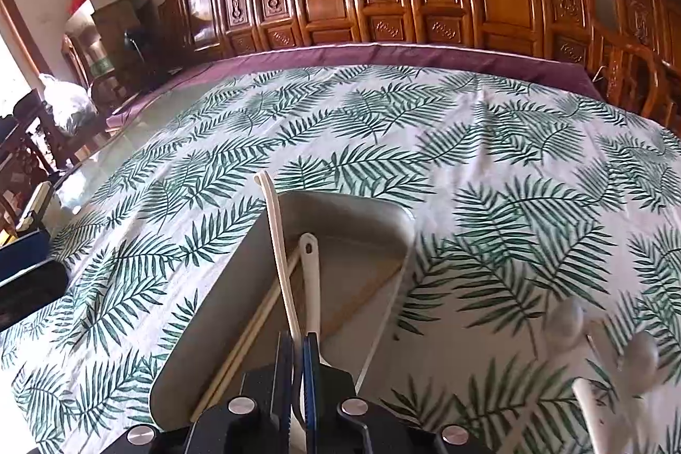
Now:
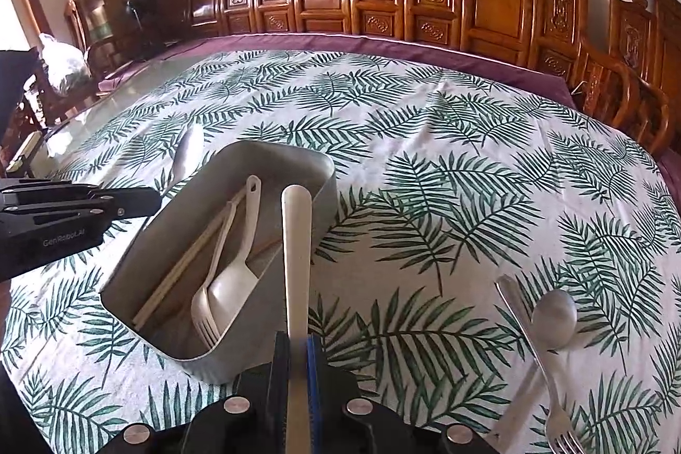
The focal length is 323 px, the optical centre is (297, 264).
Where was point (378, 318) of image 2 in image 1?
[476, 396]
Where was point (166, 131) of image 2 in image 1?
[189, 174]
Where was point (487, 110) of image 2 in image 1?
[534, 119]
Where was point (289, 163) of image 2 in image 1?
[353, 216]
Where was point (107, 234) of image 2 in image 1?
[140, 308]
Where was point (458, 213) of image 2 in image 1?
[538, 254]
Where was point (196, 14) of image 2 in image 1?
[197, 38]
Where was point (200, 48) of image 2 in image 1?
[206, 73]
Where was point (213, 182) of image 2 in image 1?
[263, 246]
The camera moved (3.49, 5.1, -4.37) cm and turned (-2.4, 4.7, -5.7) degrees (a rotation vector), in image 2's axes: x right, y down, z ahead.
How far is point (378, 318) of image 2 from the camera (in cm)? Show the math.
Match in image 1: (476, 396)
Lens distortion: too large to triangulate
Depth by eye ≈ 23.3 cm
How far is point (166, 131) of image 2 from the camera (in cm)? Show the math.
Match in image 1: (189, 174)
Lens distortion: too large to triangulate
Depth by eye ≈ 46.6 cm
